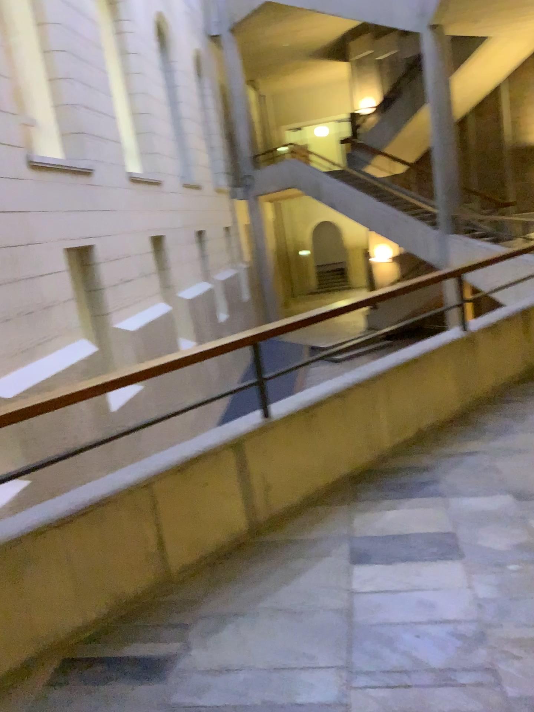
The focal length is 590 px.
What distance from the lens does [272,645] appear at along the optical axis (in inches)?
80.4

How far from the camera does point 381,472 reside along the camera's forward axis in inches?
127

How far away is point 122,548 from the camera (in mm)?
2396

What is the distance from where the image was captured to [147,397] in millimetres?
2506

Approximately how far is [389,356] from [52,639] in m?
2.39

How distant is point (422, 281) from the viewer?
12.4 ft

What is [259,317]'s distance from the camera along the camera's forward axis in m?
3.19

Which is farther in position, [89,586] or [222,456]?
[222,456]

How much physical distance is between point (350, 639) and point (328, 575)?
380mm

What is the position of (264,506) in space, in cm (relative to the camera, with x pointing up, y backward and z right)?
(-77, -290, -1)

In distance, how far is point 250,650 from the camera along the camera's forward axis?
2.03m

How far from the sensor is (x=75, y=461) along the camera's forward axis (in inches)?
93.2

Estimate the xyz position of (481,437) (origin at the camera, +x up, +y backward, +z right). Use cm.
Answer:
(-52, -348, 127)

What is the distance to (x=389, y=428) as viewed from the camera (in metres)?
3.53

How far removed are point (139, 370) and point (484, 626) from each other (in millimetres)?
1573

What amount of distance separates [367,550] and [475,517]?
0.53 metres

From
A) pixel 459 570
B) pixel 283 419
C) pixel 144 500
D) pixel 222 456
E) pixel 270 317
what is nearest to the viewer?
pixel 459 570

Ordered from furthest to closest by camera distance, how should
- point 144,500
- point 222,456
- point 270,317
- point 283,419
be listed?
point 270,317 → point 283,419 → point 222,456 → point 144,500

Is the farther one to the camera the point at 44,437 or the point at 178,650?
the point at 44,437

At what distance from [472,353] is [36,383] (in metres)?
2.98

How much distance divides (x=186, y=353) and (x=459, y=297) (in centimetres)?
230

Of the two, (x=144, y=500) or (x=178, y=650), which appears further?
(x=144, y=500)

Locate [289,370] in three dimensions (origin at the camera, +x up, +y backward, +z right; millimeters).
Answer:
(-124, -3379, 134)
